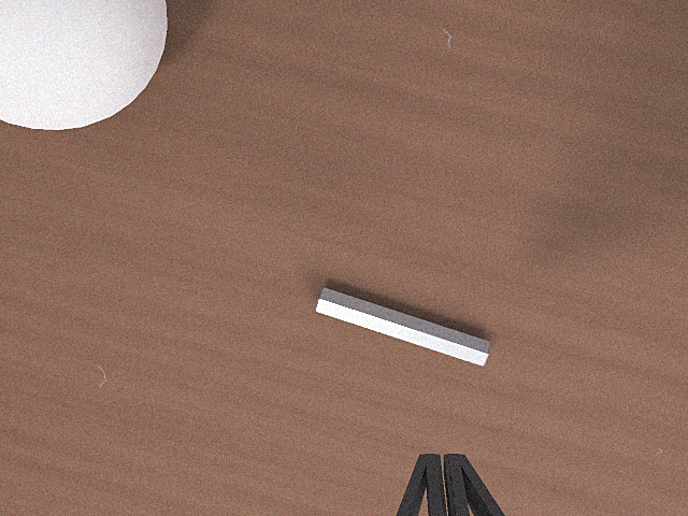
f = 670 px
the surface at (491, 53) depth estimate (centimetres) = 17.0
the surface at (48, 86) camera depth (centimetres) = 14.5
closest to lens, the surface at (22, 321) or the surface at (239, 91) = surface at (239, 91)
